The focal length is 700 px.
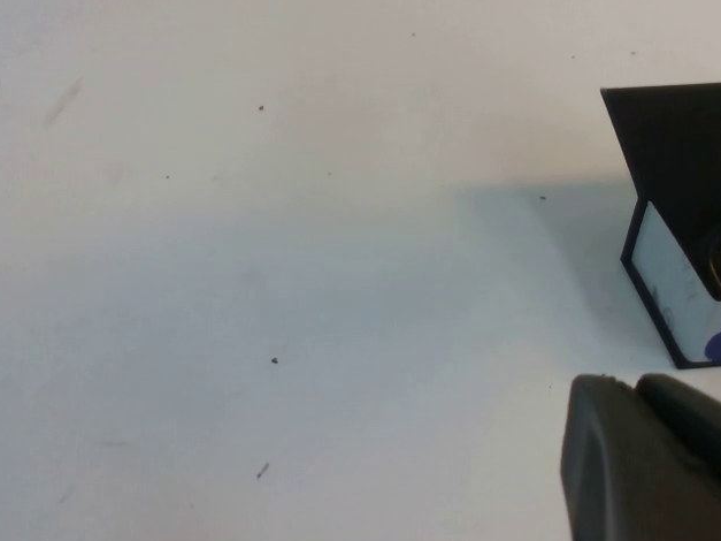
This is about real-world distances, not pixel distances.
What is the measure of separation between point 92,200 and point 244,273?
10.5 cm

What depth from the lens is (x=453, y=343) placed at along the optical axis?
0.945 ft

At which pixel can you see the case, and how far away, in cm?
(677, 191), 28.6 cm

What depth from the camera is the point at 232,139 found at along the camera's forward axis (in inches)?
16.26

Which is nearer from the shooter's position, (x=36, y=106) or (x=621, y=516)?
(x=621, y=516)

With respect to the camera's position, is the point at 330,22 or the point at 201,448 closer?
the point at 201,448

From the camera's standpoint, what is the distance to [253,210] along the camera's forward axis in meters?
0.36

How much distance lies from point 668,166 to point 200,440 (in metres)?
0.22

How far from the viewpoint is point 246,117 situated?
0.43m

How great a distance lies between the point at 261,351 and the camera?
11.29 inches

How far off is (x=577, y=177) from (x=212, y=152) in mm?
203

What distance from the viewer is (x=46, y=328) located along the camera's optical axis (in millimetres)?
300

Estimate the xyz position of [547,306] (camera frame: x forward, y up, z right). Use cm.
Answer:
(30.3, -1.6, 8.1)

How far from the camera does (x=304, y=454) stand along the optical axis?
250 mm

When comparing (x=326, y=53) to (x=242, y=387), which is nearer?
(x=242, y=387)

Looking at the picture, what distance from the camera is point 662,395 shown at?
10.2cm

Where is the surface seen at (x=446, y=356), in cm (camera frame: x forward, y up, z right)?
(28.3, -3.5, 3.5)

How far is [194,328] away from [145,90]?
0.23m
